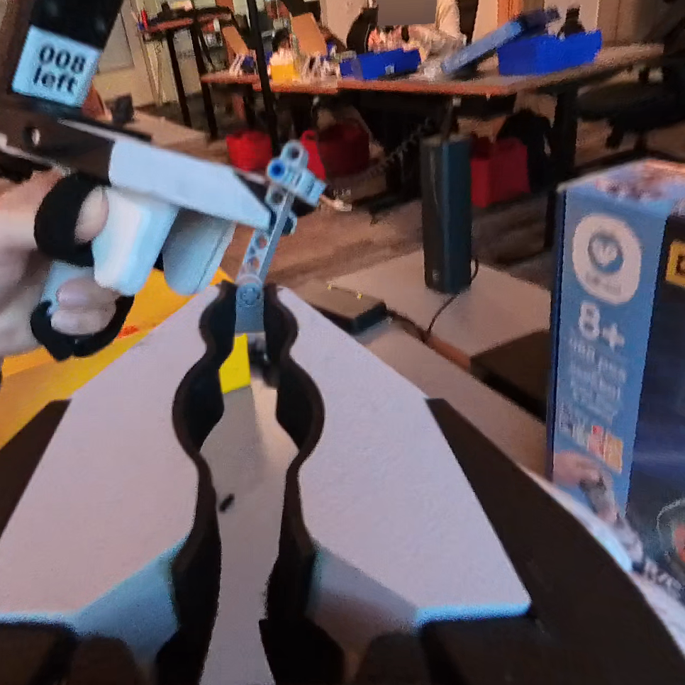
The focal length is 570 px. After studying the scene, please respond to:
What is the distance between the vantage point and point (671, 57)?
2621 mm

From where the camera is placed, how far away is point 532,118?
3077mm

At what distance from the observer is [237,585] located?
15.08 inches

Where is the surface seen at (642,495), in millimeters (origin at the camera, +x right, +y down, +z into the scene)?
(160, 83, 347)

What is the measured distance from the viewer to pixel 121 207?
0.21 meters

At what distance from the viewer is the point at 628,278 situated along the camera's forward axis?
0.992 feet

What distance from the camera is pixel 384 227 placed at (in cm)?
310.5

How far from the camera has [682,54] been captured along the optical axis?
258.8 centimetres

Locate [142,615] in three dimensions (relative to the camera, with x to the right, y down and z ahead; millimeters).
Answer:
(-25, 33, 66)

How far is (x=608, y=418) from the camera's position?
35.1cm

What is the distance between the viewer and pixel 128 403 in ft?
0.29

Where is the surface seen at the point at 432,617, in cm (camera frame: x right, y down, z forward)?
(0.9, 3.0, 6.6)
